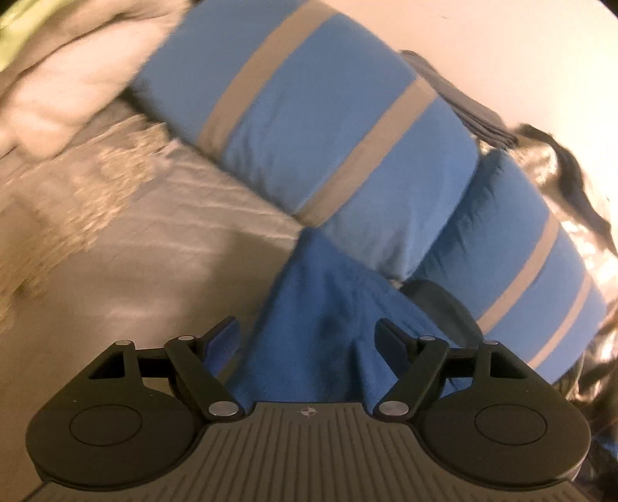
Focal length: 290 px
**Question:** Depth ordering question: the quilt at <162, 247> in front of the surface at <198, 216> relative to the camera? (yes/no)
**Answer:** yes

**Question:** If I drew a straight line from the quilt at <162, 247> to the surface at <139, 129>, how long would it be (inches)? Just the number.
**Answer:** 8.9

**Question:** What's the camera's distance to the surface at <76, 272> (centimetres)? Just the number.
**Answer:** 20.9

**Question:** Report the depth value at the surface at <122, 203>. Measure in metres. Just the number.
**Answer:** 0.291

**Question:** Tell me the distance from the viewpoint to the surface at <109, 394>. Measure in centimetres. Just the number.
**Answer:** 5.5

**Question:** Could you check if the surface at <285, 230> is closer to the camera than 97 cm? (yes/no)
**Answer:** yes

